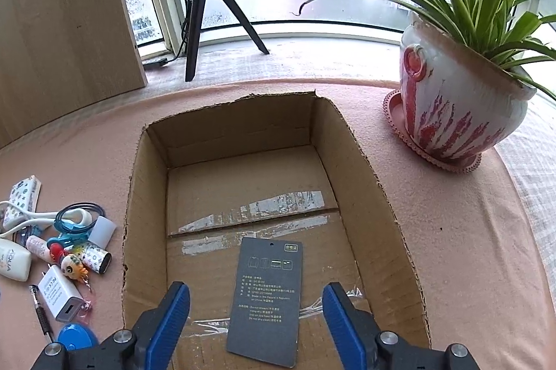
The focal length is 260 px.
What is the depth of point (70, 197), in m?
0.258
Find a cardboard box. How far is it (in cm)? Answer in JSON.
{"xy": [270, 167], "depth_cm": 24.3}
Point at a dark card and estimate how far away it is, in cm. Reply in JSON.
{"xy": [268, 279], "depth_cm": 19.2}
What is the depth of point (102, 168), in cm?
27.4
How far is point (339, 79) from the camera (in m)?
0.316
